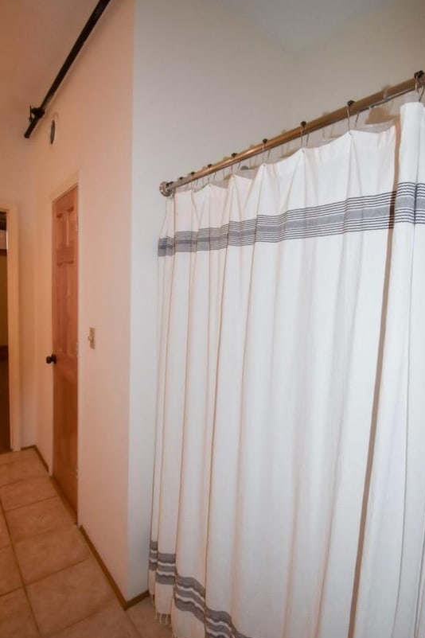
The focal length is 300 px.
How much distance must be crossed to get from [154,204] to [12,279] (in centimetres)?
201

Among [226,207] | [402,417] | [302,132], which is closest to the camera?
[402,417]

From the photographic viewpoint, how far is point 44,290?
2.56 meters

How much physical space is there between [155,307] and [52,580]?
1.53 metres

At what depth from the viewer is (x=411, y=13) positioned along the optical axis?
1379mm

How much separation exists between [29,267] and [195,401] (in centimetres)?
239

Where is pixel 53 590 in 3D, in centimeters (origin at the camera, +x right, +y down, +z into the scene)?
(-80, 137, 155)

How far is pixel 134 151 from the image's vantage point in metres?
1.31

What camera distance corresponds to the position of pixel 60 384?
228cm

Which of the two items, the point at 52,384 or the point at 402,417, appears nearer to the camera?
the point at 402,417

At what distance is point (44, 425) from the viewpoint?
2.63 m

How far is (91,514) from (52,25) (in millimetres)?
2740

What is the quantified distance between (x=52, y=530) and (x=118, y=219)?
196cm

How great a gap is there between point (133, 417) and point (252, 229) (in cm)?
98

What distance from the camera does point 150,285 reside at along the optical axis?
1.42 m

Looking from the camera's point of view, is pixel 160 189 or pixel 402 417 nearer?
pixel 402 417

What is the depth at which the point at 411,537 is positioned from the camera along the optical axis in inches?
27.8

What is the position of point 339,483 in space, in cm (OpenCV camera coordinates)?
(32, 42, 77)

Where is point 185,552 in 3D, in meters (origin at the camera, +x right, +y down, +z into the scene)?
(-0.11, 0.96, 1.26)

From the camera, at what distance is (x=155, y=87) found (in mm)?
1333

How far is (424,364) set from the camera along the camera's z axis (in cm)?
69

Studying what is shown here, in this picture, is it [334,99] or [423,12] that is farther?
[334,99]

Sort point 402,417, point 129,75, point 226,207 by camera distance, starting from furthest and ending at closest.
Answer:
point 129,75 > point 226,207 > point 402,417
